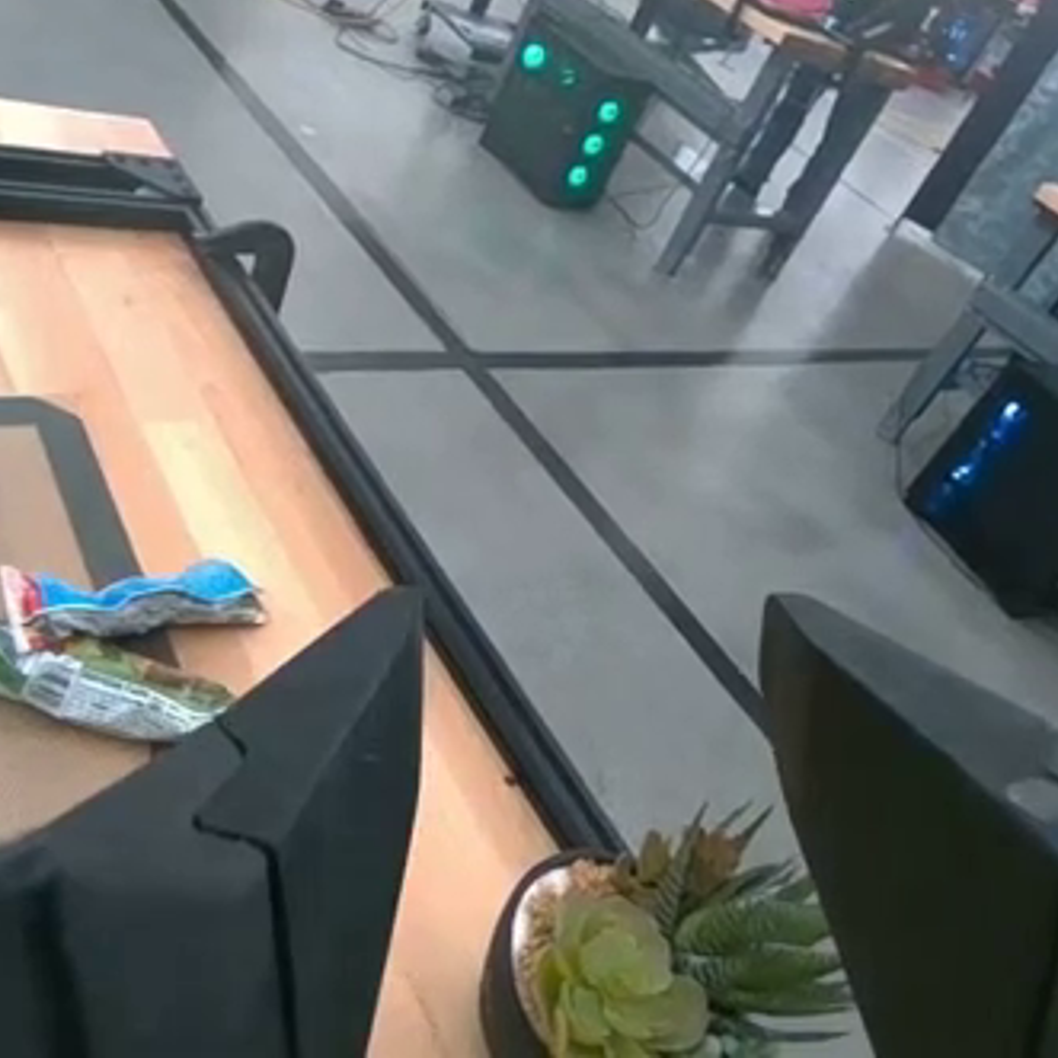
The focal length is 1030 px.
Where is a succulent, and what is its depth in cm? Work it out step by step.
Pixel: (628, 1011)
Edges: (538, 976), (682, 976)
Size in the image = 682 − 538 = 144 px
Real size ≈ 5.2 cm
Depth = focal length × real size ÷ size in the image = 1030 × 5.2 ÷ 144 = 37.2 cm
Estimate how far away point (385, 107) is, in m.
3.929
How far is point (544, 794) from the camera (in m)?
0.498
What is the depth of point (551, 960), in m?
0.357
